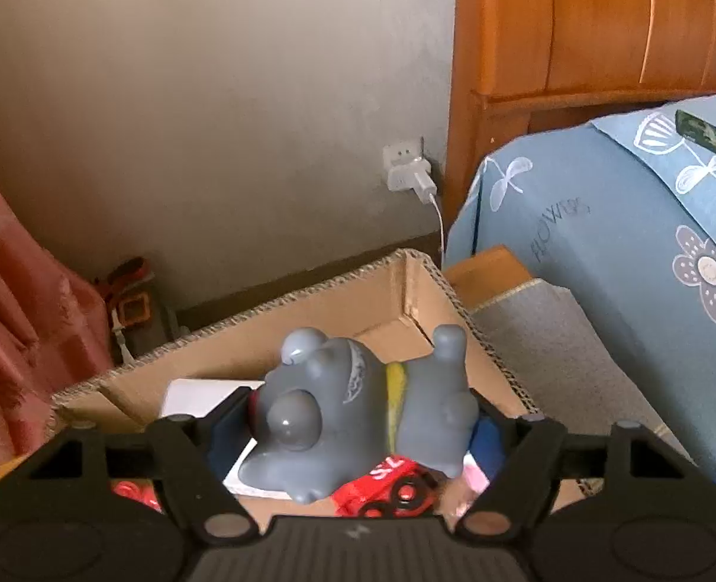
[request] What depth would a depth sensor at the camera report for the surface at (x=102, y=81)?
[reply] The depth is 51 cm.
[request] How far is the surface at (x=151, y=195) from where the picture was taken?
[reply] It's about 68 cm away.
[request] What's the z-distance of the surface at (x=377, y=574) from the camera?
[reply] Around 5 cm.
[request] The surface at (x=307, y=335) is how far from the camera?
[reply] 13 cm or so.
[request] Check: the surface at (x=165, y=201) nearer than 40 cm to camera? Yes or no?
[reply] no
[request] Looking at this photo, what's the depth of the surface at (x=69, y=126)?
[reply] Around 53 cm.
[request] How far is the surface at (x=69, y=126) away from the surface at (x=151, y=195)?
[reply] The distance is about 19 cm.
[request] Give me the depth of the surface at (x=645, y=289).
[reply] Roughly 45 cm.
